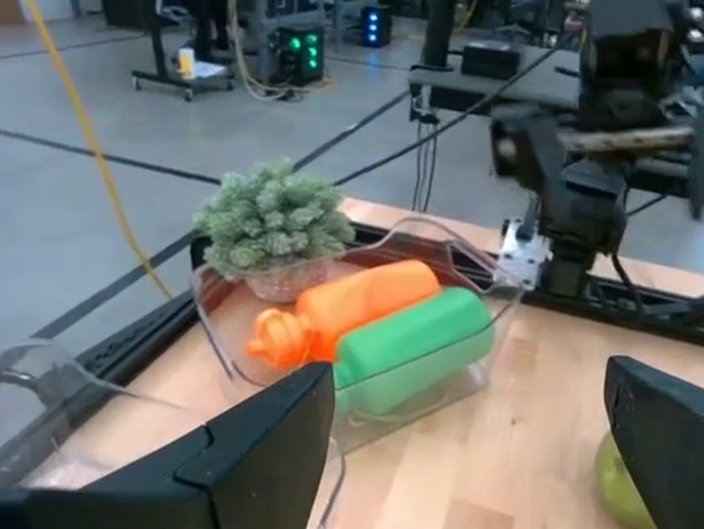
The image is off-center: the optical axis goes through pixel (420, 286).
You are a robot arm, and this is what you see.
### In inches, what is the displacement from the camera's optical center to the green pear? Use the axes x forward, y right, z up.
(14.2, 5.7, -6.0)

